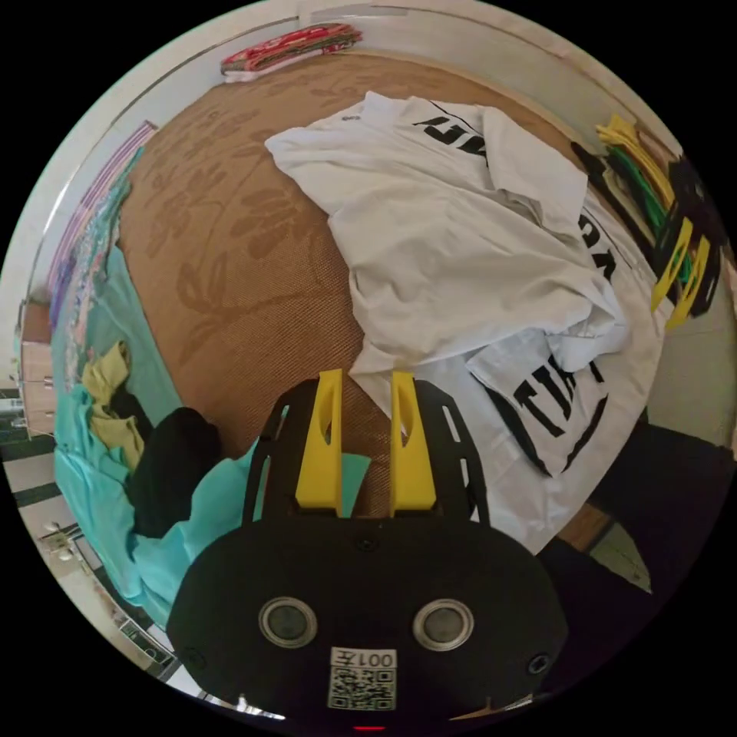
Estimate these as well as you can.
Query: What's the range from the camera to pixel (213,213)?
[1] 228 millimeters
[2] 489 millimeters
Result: [1] 228 millimeters
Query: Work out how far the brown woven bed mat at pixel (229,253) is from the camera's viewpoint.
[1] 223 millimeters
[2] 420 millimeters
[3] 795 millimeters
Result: [1] 223 millimeters
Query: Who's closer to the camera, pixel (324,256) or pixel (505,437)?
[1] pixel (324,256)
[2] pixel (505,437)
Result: [2] pixel (505,437)
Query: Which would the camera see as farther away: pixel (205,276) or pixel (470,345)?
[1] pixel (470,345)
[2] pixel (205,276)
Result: [2] pixel (205,276)
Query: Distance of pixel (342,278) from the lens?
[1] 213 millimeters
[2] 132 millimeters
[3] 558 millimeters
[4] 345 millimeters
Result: [1] 213 millimeters
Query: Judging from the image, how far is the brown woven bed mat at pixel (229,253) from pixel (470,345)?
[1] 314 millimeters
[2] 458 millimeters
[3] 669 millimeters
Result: [1] 314 millimeters
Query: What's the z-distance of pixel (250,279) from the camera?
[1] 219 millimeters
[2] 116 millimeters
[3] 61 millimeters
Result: [1] 219 millimeters
